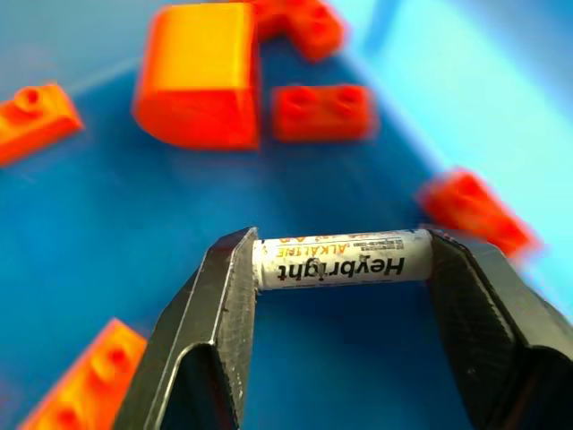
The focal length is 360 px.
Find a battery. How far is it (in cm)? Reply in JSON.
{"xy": [385, 255], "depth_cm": 9.3}
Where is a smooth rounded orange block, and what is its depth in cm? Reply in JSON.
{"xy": [198, 91], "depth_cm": 10.2}
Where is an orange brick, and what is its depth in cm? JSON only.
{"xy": [40, 116], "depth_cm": 12.3}
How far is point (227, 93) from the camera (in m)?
0.10
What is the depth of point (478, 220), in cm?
10.1
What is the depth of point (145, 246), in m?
0.11
